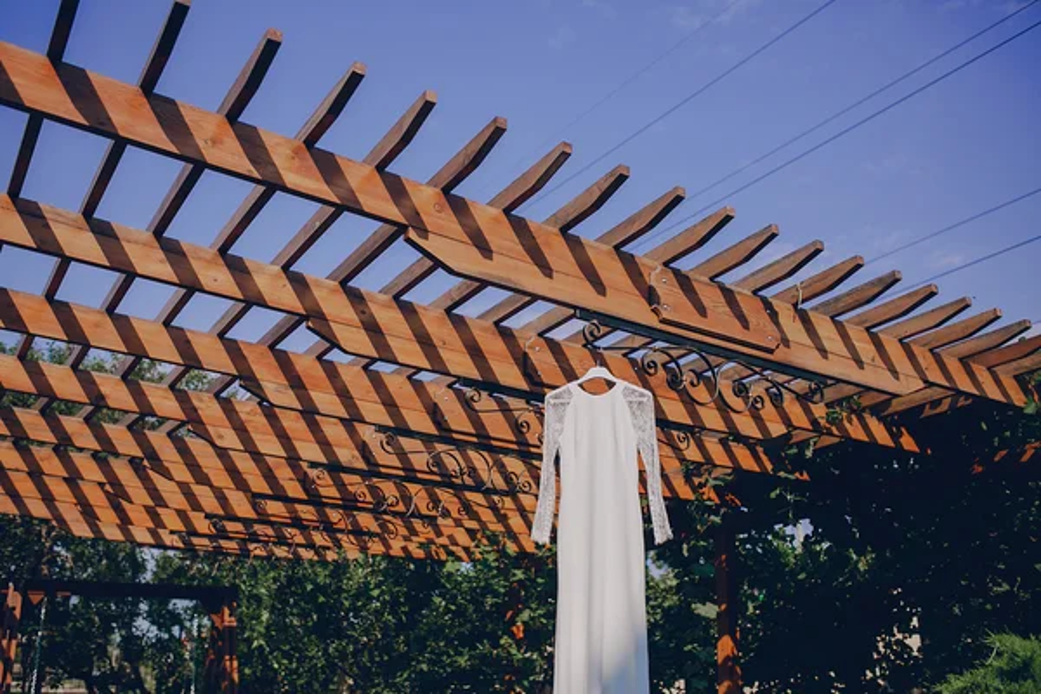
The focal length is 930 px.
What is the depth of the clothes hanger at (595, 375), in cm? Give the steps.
Endpoints: (577, 381), (618, 380)
Actual span ≈ 16.8 cm
Apparent span = √((618 − 577)² + (381 − 380)²) = 41 px
Distance from the camera = focal length × actual span ÷ apparent span = 930 × 16.8 ÷ 41 = 381.1 cm
